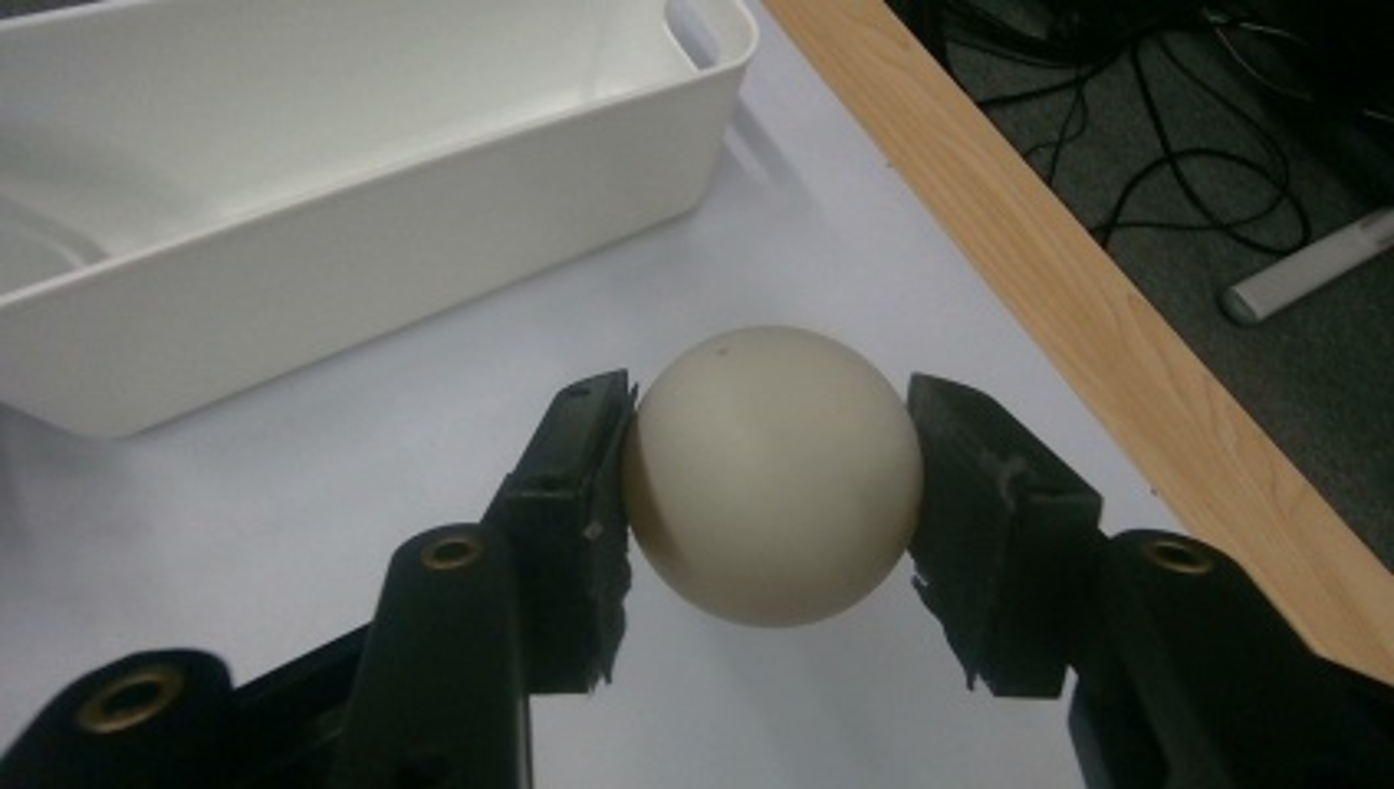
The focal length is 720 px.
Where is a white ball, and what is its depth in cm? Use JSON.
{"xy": [770, 448], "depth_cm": 8.1}
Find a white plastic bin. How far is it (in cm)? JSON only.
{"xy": [297, 169], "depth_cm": 30.1}
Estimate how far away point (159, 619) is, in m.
0.237
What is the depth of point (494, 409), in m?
0.282
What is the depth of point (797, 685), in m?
0.261
